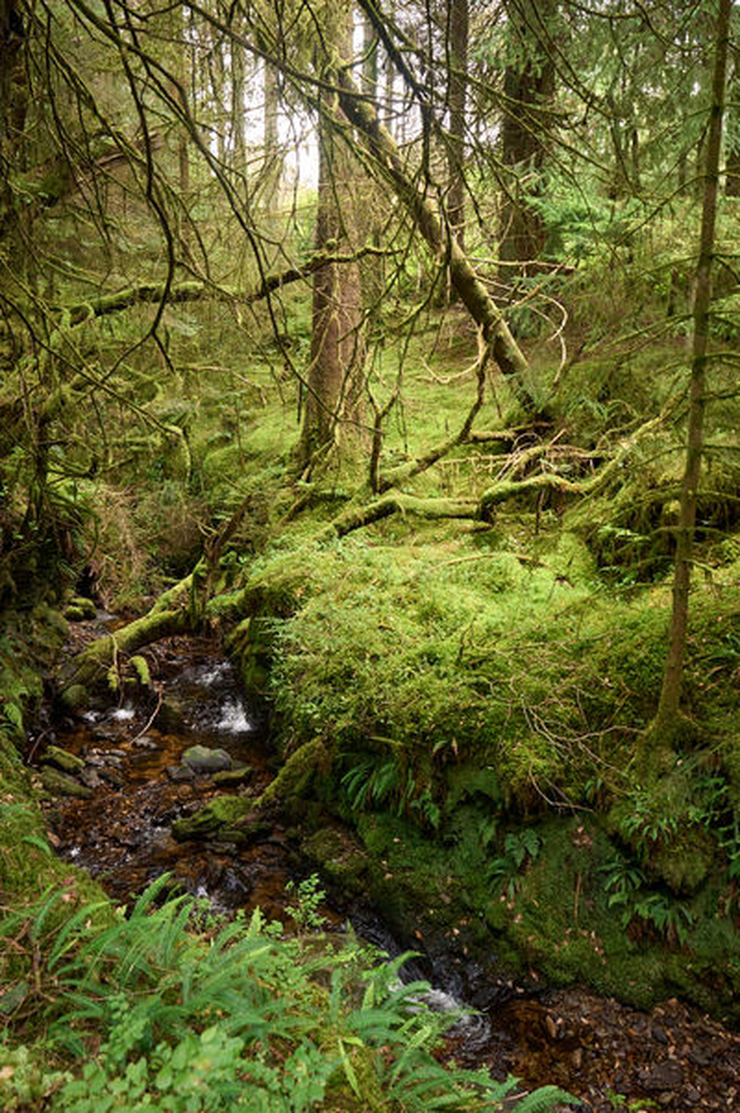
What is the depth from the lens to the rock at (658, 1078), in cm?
356.8
